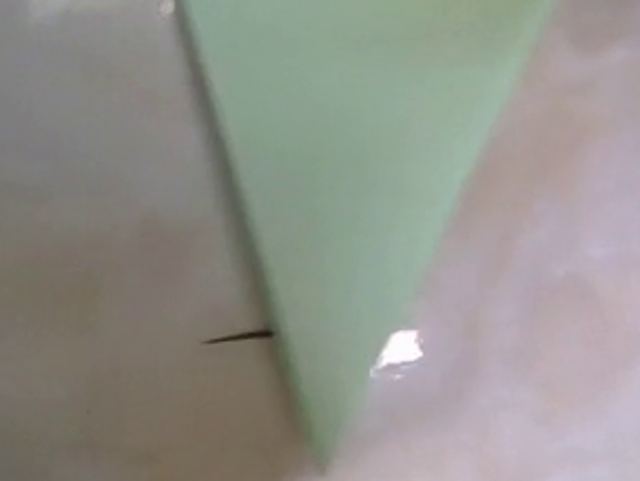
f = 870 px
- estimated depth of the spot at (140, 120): 8.6 centimeters
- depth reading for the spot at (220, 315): 9.5 centimeters
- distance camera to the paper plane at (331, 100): 9.4 centimeters
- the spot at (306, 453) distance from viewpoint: 10.5 centimeters
